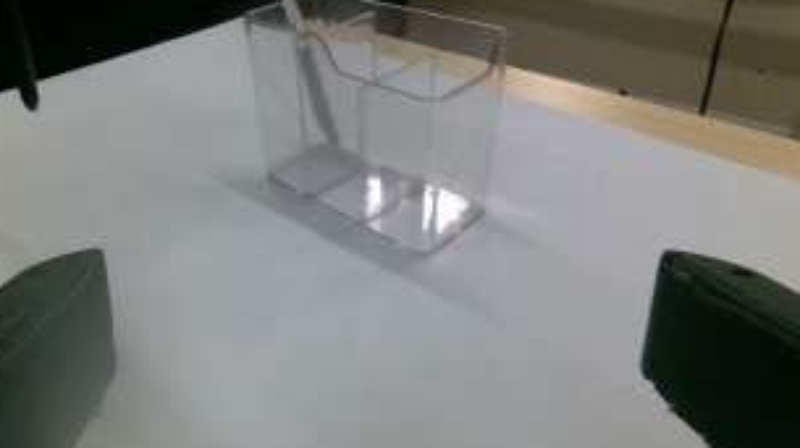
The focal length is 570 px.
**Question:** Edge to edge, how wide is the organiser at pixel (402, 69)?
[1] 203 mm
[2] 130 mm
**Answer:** 2

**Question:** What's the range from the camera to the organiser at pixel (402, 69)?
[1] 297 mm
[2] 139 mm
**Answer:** 1

